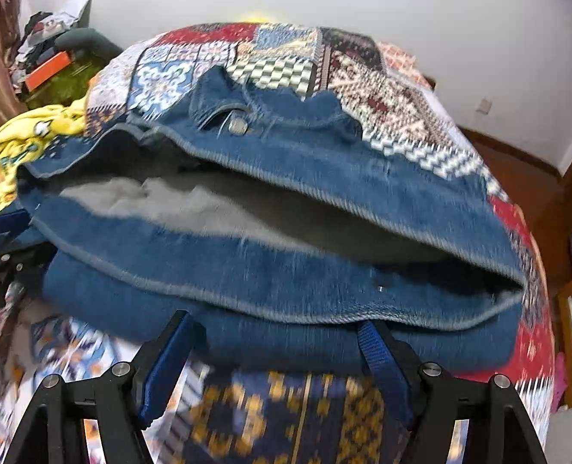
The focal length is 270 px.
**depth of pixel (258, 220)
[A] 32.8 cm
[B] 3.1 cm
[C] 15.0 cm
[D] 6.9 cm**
C

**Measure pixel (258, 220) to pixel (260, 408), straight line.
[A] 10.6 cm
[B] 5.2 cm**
A

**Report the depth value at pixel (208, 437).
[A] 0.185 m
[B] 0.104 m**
B

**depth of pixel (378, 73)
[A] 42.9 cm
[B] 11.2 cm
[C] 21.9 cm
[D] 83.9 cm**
A

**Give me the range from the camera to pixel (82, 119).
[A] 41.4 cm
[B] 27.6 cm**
A

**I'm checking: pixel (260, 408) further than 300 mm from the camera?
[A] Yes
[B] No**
B

